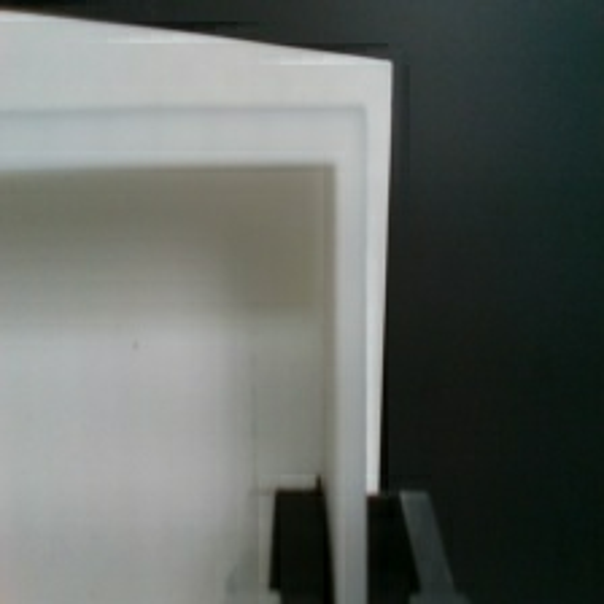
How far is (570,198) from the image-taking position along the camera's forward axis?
200mm

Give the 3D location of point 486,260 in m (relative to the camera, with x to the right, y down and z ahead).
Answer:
(0.083, -0.010, 0.196)

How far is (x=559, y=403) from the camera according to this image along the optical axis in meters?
0.205

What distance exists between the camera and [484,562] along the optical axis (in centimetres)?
20.5

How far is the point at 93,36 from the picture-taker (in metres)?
0.139

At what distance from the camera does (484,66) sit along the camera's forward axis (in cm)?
19.0

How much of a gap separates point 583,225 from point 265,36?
155 millimetres

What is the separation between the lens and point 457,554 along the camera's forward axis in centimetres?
20.2

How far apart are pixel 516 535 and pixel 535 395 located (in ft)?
0.129

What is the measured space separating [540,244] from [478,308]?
3.4 cm

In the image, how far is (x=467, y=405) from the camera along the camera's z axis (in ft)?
0.652

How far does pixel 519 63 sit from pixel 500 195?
1.34 inches

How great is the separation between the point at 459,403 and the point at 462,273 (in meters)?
0.034

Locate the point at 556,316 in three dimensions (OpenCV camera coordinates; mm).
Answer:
(118, 5, 202)

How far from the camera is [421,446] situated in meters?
0.197

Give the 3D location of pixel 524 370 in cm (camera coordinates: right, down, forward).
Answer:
(10.3, 1.9, 20.2)

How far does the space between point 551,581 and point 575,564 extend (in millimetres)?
14

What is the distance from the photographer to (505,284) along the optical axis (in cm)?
19.8
